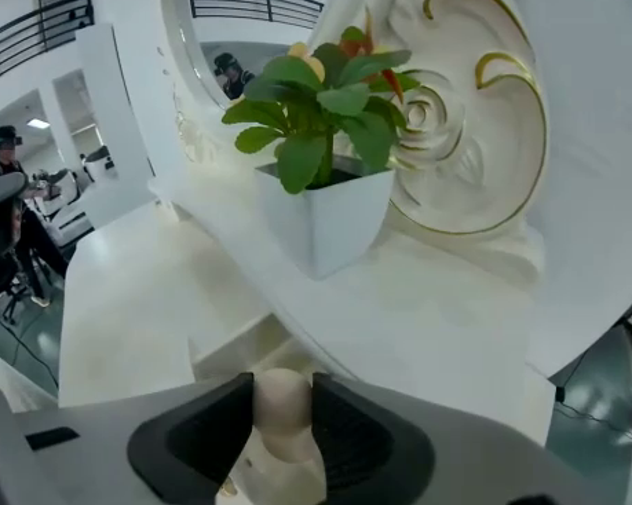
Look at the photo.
What distance separates the beige egg-shaped makeup sponge at (284, 406) from the camera? A rough figure will do.
About 9 centimetres.

What distance separates the spot at pixel (196, 186) from the camera? A rough figure will do.
About 34 centimetres.

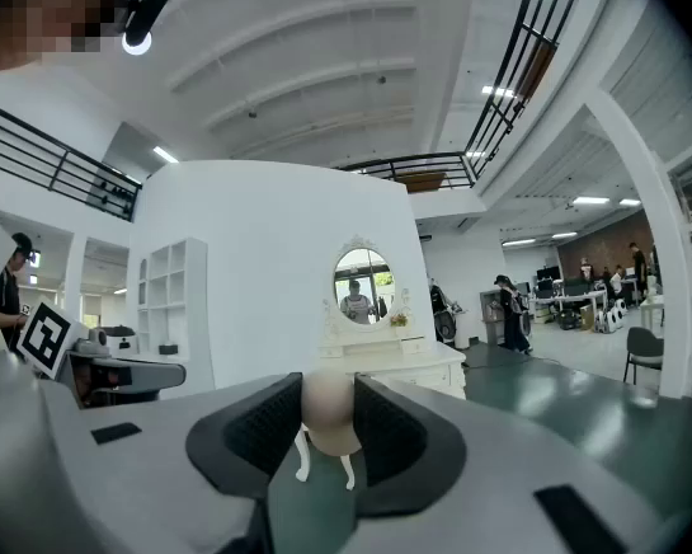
What distance separates the spot at pixel (425, 286) from the camera? A rough figure will do.
About 137 centimetres.

What distance separates the beige egg-shaped makeup sponge at (329, 412) from the camera? A rough figure will do.
About 9 centimetres.

